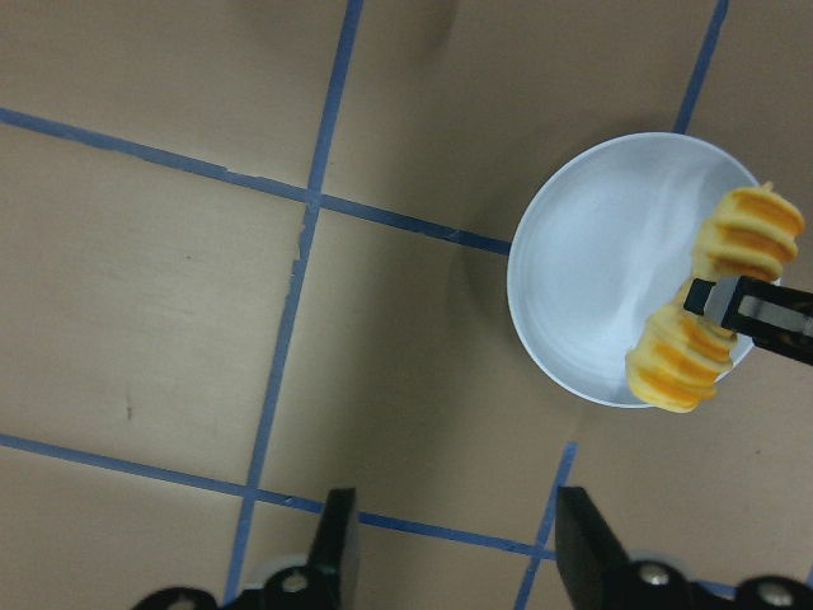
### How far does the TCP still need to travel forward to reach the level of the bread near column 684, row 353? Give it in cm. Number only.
22.0

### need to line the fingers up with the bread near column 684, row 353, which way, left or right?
right

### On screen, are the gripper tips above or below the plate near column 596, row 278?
below

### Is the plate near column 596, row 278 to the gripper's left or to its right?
right

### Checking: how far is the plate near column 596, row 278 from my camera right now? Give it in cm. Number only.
44.8

